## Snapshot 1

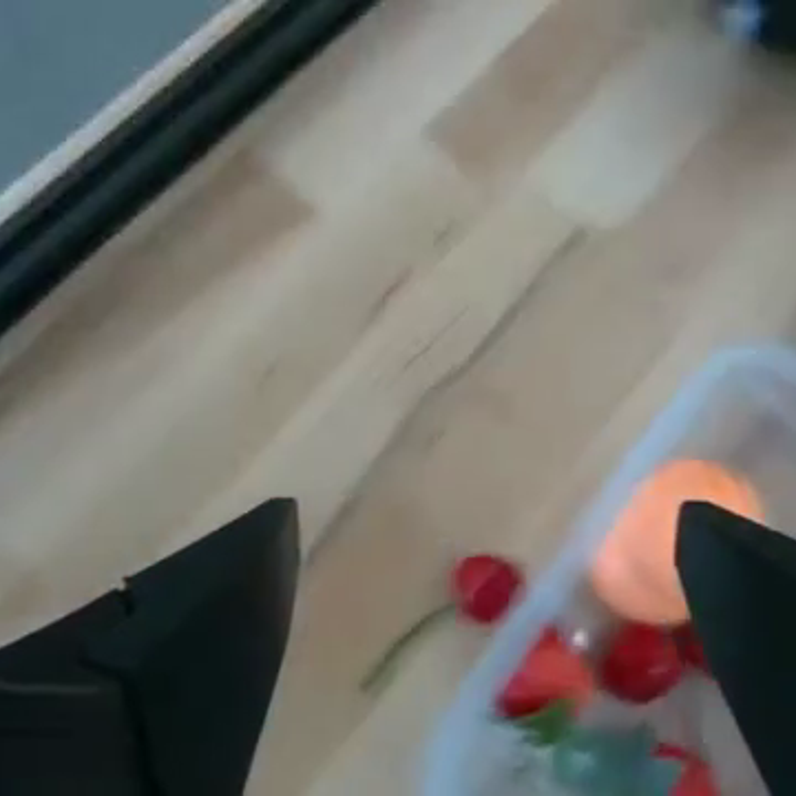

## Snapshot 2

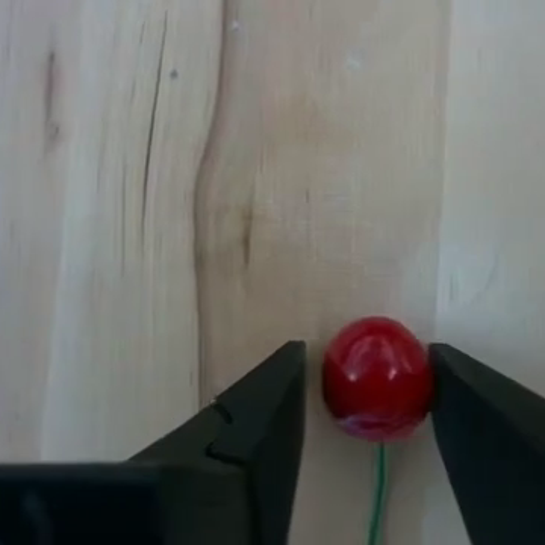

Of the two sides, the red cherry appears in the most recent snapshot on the right.
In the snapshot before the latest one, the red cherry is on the right.
